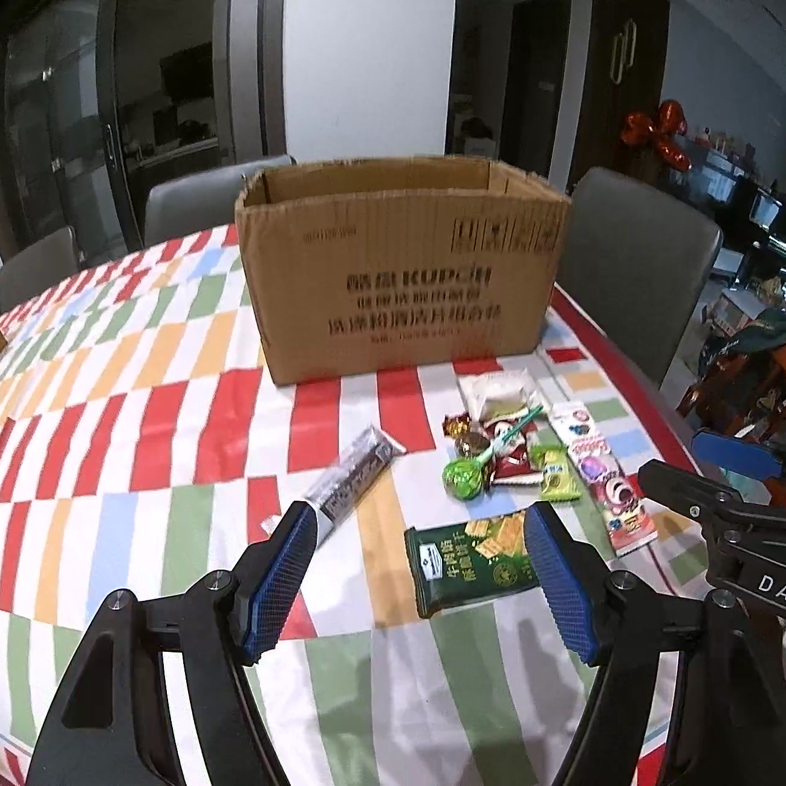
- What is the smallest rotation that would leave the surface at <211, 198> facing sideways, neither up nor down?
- ~30 deg
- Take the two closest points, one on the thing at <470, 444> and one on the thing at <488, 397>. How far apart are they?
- ~1.5 cm
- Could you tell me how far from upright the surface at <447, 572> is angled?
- ~87 deg
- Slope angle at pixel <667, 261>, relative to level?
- ~72 deg
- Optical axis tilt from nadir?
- ~44 deg
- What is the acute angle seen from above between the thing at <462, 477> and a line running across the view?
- ~44 deg
